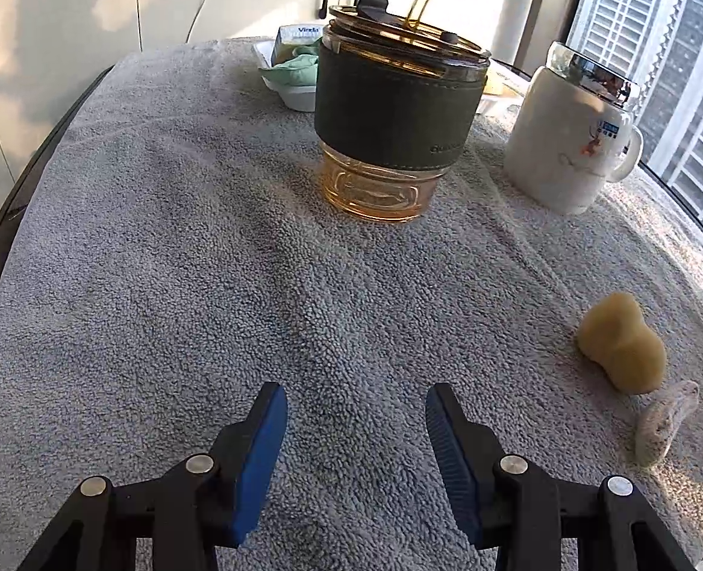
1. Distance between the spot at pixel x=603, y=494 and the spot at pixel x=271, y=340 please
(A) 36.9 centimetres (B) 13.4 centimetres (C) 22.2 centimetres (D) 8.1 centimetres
(B) 13.4 centimetres
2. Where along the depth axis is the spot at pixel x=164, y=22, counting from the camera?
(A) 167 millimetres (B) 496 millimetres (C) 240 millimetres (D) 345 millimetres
(B) 496 millimetres
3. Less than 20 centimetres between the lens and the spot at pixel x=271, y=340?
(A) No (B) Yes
(B) Yes
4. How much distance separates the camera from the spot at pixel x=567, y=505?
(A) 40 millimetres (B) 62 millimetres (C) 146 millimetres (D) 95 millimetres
(B) 62 millimetres
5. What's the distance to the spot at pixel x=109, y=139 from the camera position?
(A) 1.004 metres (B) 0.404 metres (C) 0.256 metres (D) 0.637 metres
(C) 0.256 metres
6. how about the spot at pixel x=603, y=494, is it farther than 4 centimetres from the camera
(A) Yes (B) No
(A) Yes
